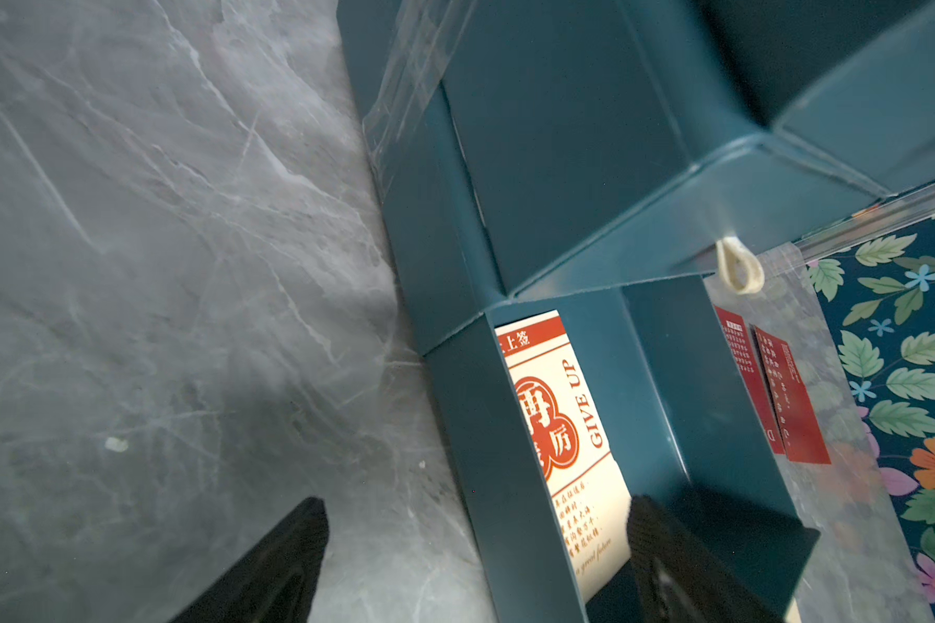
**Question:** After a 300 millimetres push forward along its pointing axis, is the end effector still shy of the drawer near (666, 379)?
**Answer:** No.

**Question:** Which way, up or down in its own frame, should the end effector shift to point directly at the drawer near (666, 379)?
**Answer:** Move down.

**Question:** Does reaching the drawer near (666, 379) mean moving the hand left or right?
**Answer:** I'm going with right.

